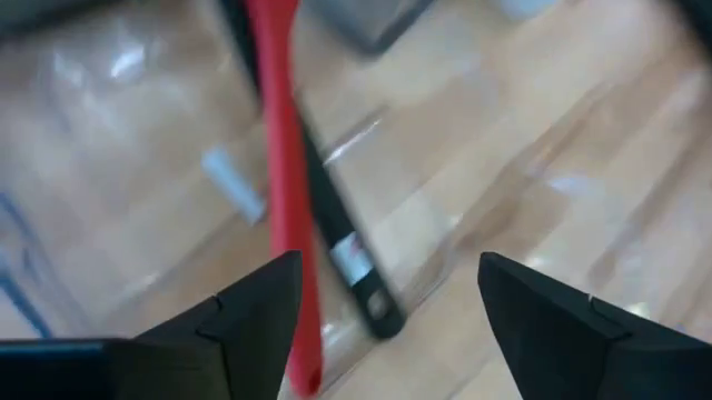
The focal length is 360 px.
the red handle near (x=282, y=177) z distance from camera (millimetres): 162
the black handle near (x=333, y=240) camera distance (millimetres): 186
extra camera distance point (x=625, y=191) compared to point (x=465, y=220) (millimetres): 52
